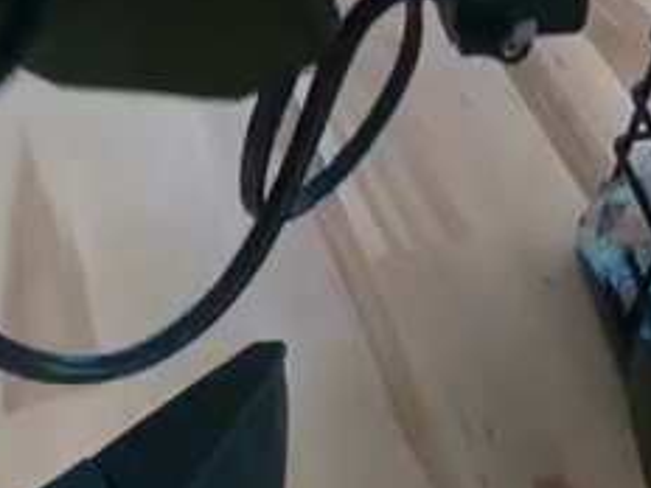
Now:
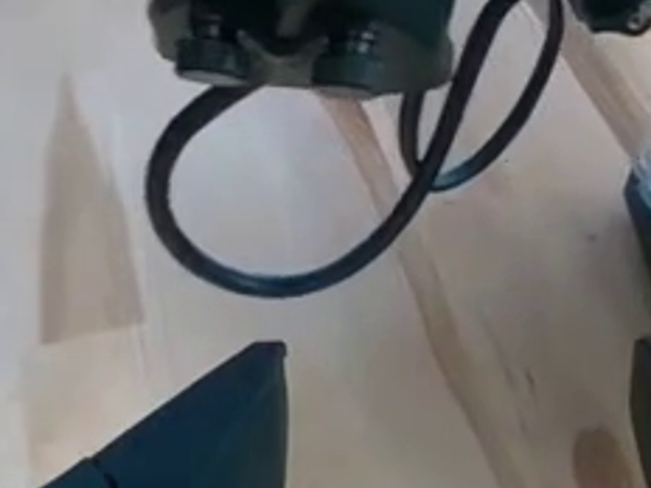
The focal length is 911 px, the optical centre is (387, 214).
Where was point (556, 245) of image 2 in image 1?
[513, 290]
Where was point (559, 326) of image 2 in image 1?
[516, 373]
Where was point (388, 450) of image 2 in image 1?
out of view
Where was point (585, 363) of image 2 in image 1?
[541, 410]
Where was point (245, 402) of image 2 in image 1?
on the gripper
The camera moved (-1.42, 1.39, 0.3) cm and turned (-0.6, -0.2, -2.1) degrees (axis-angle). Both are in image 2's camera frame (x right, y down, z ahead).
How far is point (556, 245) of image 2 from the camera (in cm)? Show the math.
Match in image 1: (513, 290)
Lens distortion: small
Corrected for the turn = (513, 290) rotated by (0.6, 0.2, 2.1) degrees = (513, 285)
Shift in x = 513 - 556 = -43 px
Pixels from centre = 513 - 387 = 126 px
Depth = (focal length × move right - pixels from centre × move ahead) / shift = (911 × (-1.42) - 126 × 0.3) / (-43) = (-1293.62 - 37.8) / (-43) = -1331.42 / (-43) = 31.0 cm
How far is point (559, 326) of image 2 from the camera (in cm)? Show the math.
Match in image 1: (516, 373)
Lens distortion: small
Corrected for the turn = (516, 373) rotated by (0.6, 0.2, 2.1) degrees = (513, 368)
Shift in x = 513 - 559 = -46 px
Pixels from centre = 513 - 387 = 126 px
Depth = (focal length × move right - pixels from centre × move ahead) / shift = (911 × (-1.42) - 126 × 0.3) / (-46) = (-1293.62 - 37.8) / (-46) = -1331.42 / (-46) = 28.9 cm
